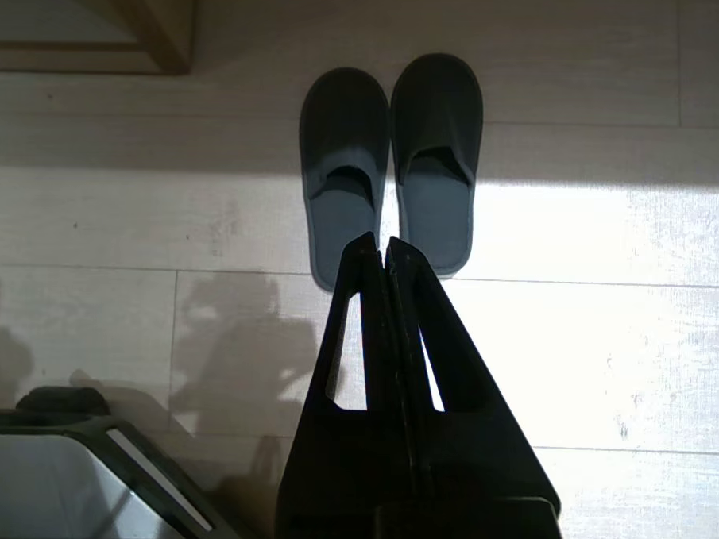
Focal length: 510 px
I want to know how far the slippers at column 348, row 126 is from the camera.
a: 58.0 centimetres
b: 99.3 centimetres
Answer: a
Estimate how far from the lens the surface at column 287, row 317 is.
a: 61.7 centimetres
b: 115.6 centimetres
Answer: a
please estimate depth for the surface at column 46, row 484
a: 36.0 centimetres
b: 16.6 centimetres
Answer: a
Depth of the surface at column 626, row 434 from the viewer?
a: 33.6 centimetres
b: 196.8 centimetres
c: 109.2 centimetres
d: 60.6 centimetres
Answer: d
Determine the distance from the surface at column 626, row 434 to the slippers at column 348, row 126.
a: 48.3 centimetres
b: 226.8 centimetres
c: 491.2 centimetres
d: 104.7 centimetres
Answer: a
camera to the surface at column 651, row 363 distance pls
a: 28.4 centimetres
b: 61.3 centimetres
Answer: b
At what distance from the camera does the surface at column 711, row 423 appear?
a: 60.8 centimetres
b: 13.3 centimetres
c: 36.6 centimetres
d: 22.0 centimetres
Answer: a
